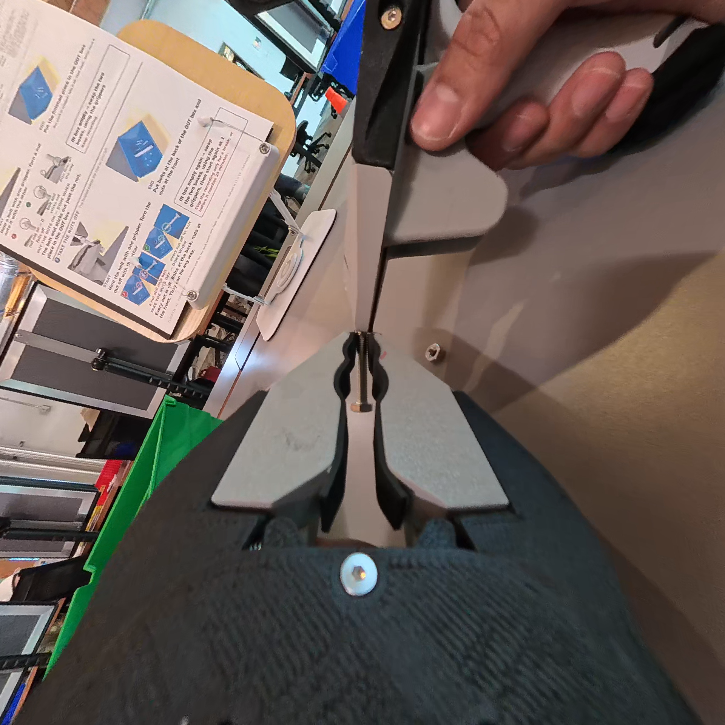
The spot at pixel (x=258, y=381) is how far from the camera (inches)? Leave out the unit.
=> 17.5
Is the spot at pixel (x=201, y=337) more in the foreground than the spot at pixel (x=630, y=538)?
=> no
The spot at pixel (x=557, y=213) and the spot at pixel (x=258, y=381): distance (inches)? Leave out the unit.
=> 15.6
